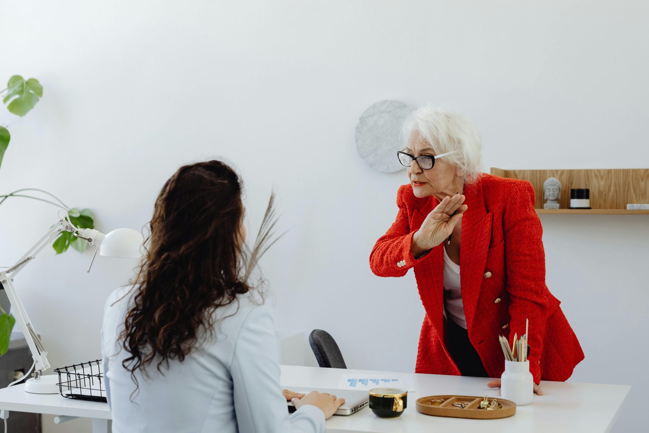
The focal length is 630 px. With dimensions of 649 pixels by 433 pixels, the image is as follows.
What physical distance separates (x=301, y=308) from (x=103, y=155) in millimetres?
1612

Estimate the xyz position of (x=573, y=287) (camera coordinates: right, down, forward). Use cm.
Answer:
(119, 34, 302)

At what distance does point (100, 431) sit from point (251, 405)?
0.86 meters

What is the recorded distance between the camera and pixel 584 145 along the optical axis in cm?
298

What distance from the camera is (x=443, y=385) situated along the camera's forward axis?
1.85 meters

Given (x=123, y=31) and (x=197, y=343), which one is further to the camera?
(x=123, y=31)

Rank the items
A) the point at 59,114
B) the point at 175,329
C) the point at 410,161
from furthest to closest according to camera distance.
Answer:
the point at 59,114 → the point at 410,161 → the point at 175,329

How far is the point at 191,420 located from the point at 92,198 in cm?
316

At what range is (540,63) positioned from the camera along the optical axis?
3.06m

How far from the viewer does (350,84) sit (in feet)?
11.2

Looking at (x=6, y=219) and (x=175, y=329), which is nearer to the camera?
(x=175, y=329)

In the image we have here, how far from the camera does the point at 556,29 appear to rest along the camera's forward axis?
3023 millimetres

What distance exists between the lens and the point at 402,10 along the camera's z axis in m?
3.30

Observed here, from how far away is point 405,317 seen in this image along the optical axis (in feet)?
11.0

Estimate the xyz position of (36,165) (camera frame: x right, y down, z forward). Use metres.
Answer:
(-1.90, -0.33, 4.14)

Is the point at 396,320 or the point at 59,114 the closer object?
the point at 396,320

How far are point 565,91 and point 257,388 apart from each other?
2.45m

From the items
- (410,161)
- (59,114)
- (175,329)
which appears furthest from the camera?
(59,114)

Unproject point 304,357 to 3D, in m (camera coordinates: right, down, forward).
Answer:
(-0.11, 0.79, 3.52)

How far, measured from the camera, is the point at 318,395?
1.54 m

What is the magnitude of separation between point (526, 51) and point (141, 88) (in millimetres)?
2258

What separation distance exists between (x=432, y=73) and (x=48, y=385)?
231cm

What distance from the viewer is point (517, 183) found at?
1914 mm
